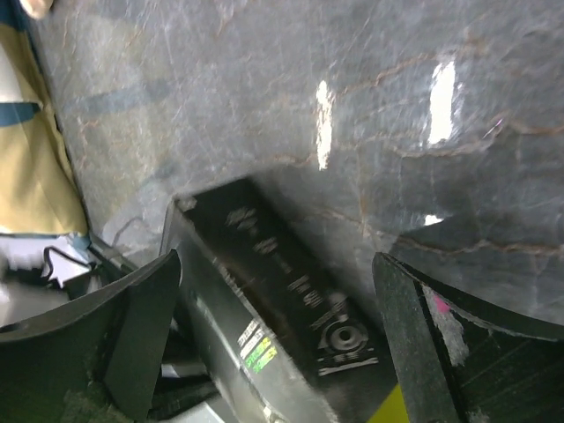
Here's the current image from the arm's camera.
(1) In three-dimensional space, how far apart are the point at [352, 390] and the point at [428, 56]? Tell me briefly.
Solution: Measured point to point, the point at [352, 390] and the point at [428, 56] are 135 mm apart.
(2) Looking at this photo, what's the depth of the point at [150, 23]? Tell me briefly.
Solution: Looking through the camera, the point at [150, 23] is about 238 mm away.
(3) Work out how far the point at [267, 127] is from the camera's viewpoint. Tell me briefly.
Solution: The camera sees the point at [267, 127] at a depth of 186 mm.
(4) Straight-line distance, the point at [267, 127] to the point at [144, 159]? Tell me briefly.
Solution: The straight-line distance between the point at [267, 127] and the point at [144, 159] is 176 mm.
